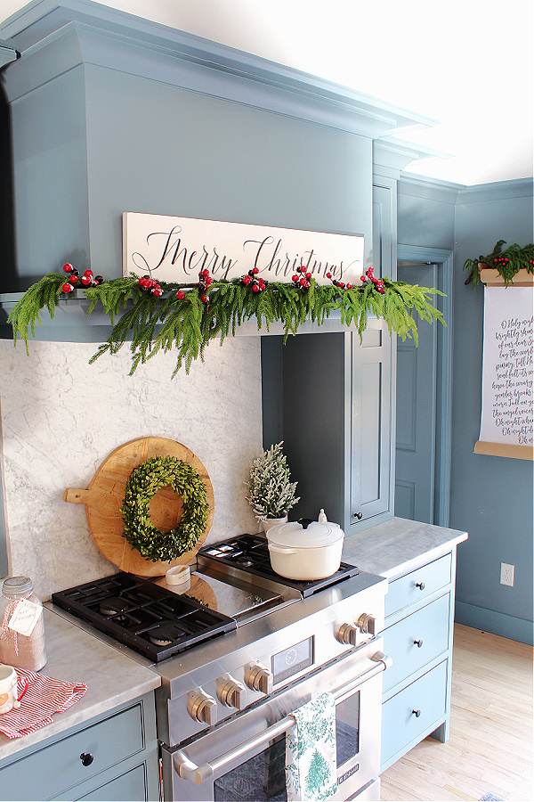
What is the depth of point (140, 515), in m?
2.104
